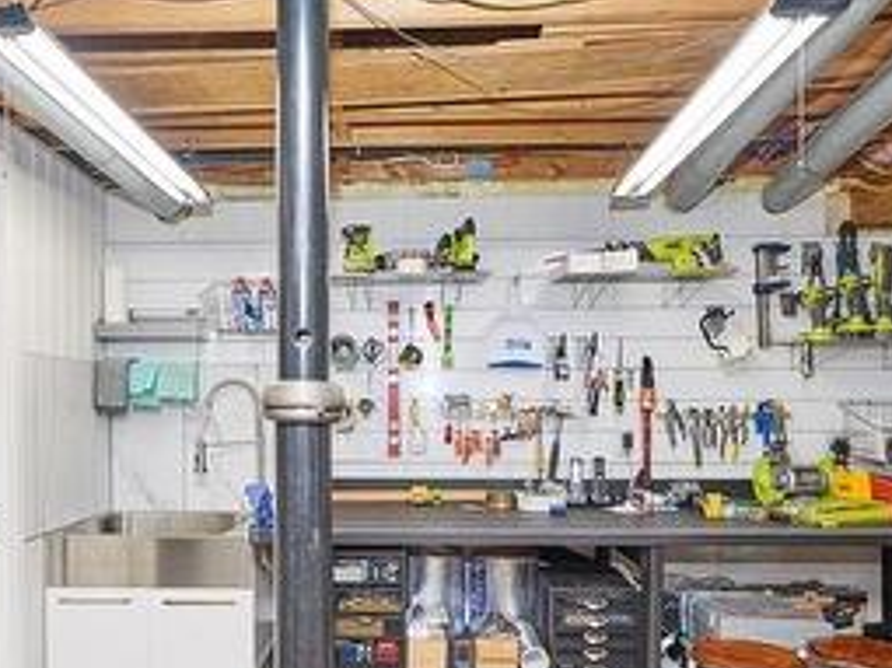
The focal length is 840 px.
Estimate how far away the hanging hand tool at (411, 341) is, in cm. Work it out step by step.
Edge pixels: (415, 317), (402, 371)
Actual size parallel to the image plane ≈ 26.0 cm
Apparent size = sqrt((415 - 402)^2 + (371 - 317)^2) = 56 px
Depth = focal length * actual size / apparent size = 840 * 26.0 / 56 = 390.0 cm
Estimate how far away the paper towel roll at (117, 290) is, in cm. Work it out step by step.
Edge pixels: (118, 265), (115, 322)
Actual size parallel to the image plane ≈ 27.1 cm
Apparent size = sqrt((118 - 115)^2 + (322 - 265)^2) = 57 px
Depth = focal length * actual size / apparent size = 840 * 27.1 / 57 = 399.4 cm
